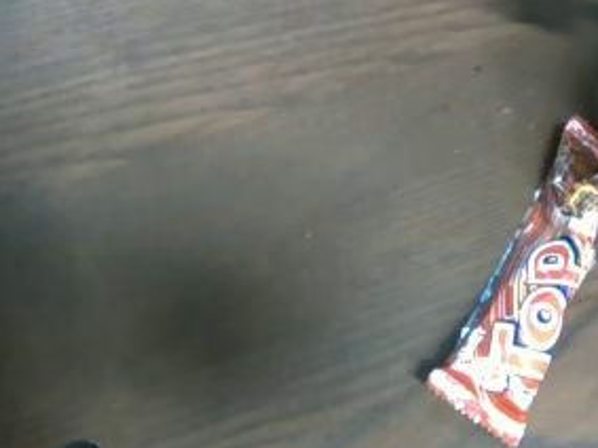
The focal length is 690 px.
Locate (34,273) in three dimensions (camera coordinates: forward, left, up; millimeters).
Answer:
(370, 131, -26)

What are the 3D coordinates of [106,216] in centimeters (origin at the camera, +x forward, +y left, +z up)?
(38.4, 10.0, 0.4)

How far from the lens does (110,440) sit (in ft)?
1.081

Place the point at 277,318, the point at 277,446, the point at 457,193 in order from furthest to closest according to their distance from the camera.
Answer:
the point at 457,193
the point at 277,318
the point at 277,446

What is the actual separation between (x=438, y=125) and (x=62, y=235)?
0.216 meters

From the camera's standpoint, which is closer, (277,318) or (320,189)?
(277,318)

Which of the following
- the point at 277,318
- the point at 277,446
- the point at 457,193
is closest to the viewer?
the point at 277,446

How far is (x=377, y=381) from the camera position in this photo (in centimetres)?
33.6

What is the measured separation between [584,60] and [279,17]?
19.7cm

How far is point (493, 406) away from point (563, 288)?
78 millimetres

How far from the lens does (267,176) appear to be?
0.392m

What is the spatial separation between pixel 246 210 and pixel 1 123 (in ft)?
0.487

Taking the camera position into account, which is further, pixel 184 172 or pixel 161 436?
pixel 184 172

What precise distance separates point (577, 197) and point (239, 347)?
0.670 feet

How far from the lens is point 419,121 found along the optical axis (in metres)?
0.406

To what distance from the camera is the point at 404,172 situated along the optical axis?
39.0cm

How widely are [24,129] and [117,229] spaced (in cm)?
8.6

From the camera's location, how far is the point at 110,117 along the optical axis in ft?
1.359

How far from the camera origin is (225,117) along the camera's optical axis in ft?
1.349

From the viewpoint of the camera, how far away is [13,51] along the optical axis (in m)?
0.438

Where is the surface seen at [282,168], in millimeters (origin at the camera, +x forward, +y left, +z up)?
(394, 8, 31)

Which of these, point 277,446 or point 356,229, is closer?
point 277,446

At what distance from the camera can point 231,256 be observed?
370 millimetres
